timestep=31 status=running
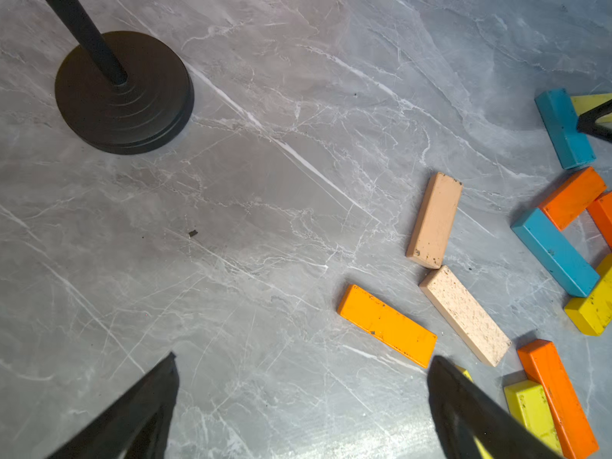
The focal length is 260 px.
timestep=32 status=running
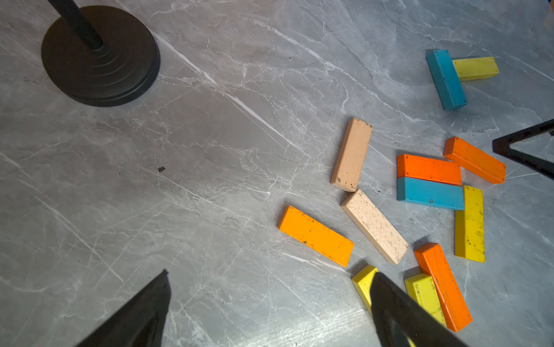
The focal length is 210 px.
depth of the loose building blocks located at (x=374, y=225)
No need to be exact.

10 inches.

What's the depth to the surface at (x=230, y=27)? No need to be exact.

11 inches.

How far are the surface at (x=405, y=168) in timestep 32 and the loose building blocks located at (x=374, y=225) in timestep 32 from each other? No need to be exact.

3 inches.

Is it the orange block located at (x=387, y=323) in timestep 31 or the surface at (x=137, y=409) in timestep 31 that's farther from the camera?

The orange block located at (x=387, y=323) in timestep 31.

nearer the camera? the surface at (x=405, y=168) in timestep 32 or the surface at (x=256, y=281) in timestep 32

The surface at (x=256, y=281) in timestep 32.

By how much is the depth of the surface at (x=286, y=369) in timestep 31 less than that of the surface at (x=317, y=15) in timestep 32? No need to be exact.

4 inches.

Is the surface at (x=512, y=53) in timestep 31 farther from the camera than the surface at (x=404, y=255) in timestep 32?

Yep.

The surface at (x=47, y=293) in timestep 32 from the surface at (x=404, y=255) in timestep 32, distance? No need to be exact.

15 inches.

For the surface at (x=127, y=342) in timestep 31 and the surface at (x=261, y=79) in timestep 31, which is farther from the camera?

The surface at (x=261, y=79) in timestep 31.

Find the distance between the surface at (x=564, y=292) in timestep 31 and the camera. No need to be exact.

11 inches.

